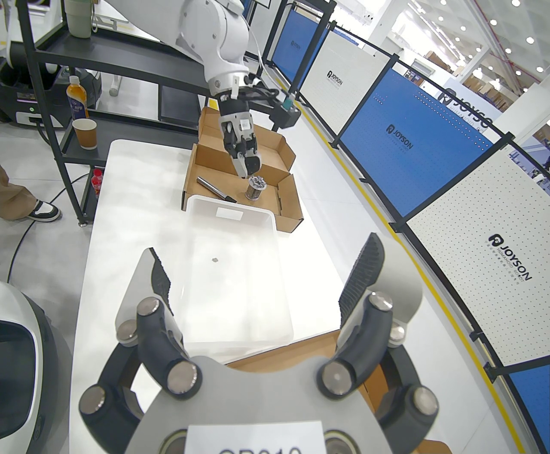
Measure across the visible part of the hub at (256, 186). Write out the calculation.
Real span ≈ 7.2 cm
Opposite edges: (253, 200), (259, 176)
Apparent span = √((259 − 253)² + (200 − 176)²) = 25 px
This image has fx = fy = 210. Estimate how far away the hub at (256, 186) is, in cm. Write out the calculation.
Depth = focal length × real span ÷ apparent span = 210 × 7.2 ÷ 25 = 60.5 cm
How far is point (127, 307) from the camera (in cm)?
8.2
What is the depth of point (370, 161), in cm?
216.5
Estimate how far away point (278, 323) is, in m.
0.367
